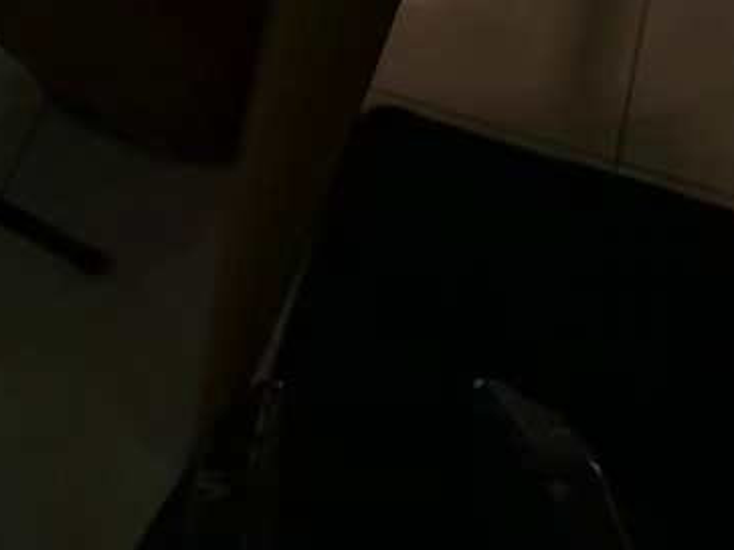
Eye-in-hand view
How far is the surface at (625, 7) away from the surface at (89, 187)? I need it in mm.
678 mm.

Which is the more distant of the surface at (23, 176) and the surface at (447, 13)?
The surface at (447, 13).

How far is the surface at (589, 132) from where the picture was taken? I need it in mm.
946 mm.

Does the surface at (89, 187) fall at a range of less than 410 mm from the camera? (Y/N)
N.

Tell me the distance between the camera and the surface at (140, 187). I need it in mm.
855 mm.

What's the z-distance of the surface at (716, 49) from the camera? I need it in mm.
1016 mm.

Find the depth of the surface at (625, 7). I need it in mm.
1028 mm.

